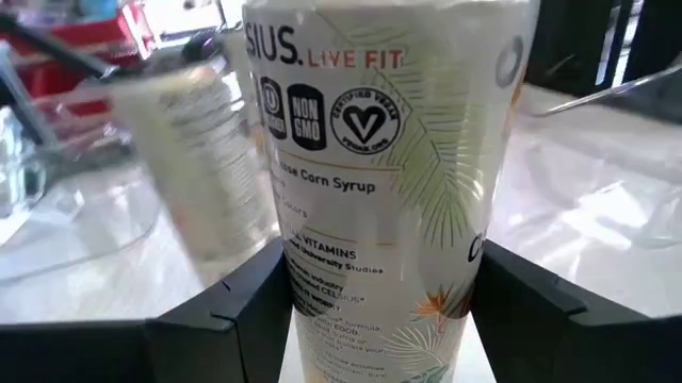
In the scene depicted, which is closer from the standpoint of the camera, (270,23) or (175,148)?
(270,23)

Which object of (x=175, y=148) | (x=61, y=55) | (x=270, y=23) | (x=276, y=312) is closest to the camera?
(x=270, y=23)

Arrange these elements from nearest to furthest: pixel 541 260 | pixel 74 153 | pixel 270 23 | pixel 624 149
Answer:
pixel 270 23 < pixel 541 260 < pixel 624 149 < pixel 74 153

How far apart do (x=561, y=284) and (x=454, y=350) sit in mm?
35

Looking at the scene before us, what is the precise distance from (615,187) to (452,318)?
0.985 ft

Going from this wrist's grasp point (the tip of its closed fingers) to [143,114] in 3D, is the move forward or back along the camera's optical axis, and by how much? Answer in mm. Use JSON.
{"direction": "forward", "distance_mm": 53}

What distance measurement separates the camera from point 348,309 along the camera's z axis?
0.076 metres

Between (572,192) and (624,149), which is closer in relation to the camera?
(572,192)

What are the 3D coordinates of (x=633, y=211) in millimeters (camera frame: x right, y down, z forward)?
(226, 15, 268)

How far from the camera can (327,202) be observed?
65 mm

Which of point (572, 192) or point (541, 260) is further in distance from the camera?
point (572, 192)

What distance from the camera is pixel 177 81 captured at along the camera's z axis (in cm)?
16.1

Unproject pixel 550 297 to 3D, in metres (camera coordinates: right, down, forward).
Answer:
(0.039, 0.020, 0.065)

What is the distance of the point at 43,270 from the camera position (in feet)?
0.994

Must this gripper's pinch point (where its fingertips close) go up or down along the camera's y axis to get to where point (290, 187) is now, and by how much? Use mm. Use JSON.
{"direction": "up", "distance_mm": 19}

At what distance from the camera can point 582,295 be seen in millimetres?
66

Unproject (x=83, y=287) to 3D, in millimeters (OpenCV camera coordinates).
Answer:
(-215, 78, 278)

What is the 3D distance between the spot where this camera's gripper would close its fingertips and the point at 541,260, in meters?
0.182

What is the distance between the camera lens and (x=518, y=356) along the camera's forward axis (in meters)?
0.071

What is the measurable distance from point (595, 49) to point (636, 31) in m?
0.085

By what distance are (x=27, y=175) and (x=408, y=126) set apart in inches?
22.49

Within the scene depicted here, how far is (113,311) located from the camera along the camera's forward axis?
0.251m

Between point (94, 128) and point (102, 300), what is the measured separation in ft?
1.201

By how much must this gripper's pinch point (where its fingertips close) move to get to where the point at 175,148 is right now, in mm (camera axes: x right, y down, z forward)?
(-97, -41, 63)

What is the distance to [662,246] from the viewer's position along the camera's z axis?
234 mm

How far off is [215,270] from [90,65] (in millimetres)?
390

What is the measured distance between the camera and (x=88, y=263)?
306 mm
